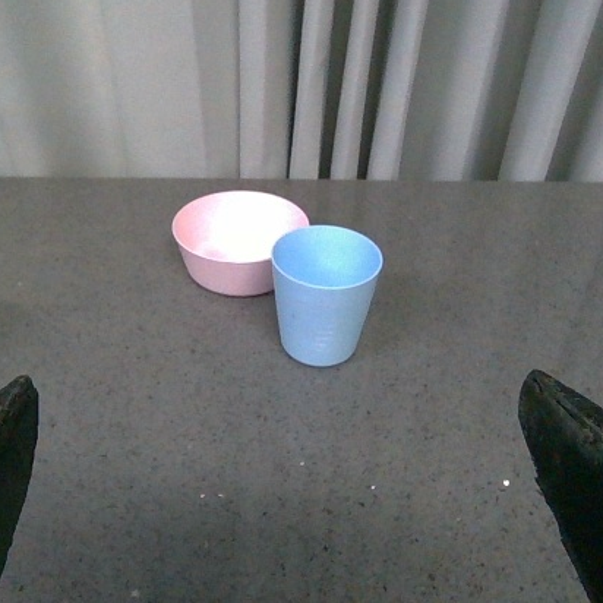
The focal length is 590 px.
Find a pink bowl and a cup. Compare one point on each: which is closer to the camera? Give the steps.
Pink bowl: at (226, 230), depth ≈ 56.1 cm
Cup: at (327, 265), depth ≈ 43.9 cm
Compare the depths: 43.9 < 56.1
Answer: cup
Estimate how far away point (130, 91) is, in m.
0.641
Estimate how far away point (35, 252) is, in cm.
55.6
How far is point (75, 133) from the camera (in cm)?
68.9
